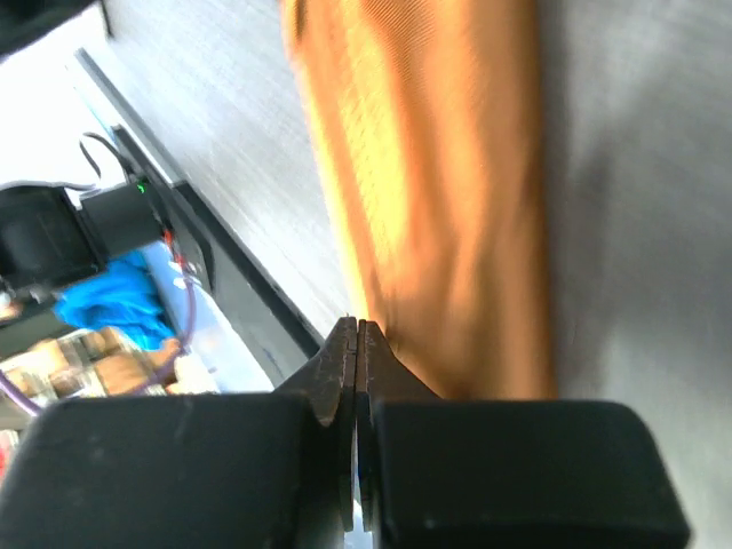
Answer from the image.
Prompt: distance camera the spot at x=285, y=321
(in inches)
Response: 12.2 in.

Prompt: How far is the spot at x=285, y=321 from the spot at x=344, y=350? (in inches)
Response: 8.2 in.

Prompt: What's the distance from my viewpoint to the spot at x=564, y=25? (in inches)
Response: 3.3 in.

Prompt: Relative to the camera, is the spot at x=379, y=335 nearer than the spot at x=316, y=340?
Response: Yes.

